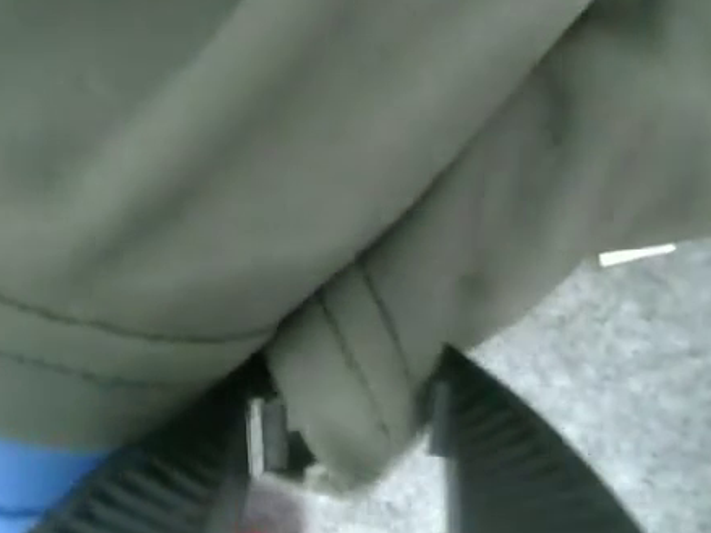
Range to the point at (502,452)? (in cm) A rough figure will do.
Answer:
10 cm
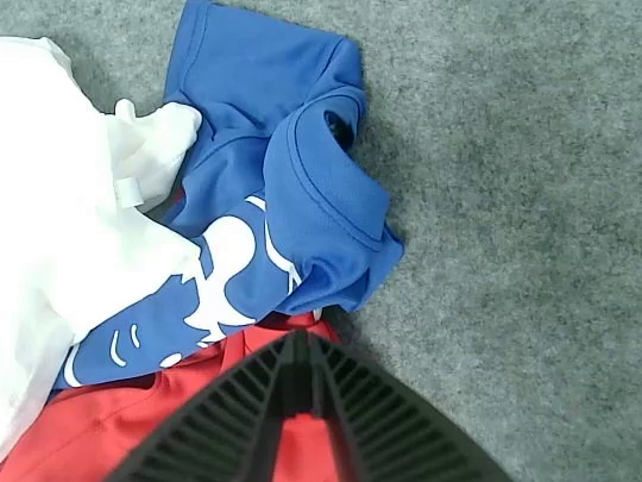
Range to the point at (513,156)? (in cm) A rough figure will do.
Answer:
29 cm
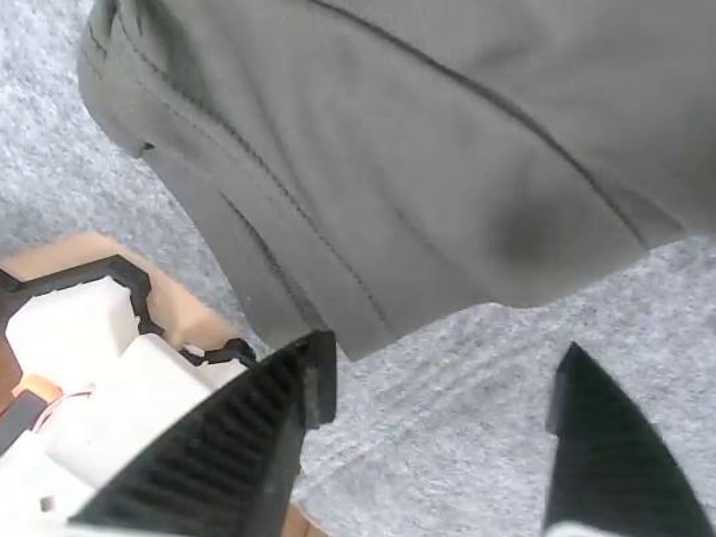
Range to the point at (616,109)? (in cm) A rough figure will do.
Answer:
13 cm
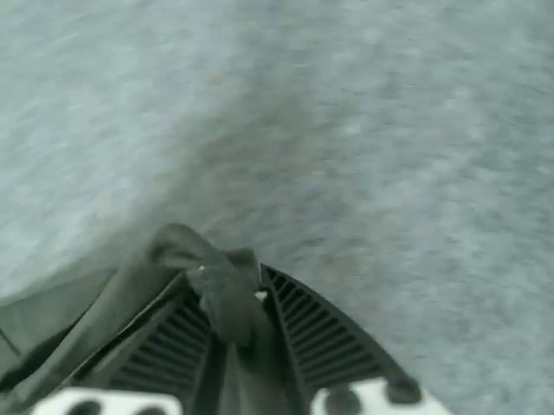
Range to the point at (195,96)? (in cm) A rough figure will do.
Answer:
25 cm
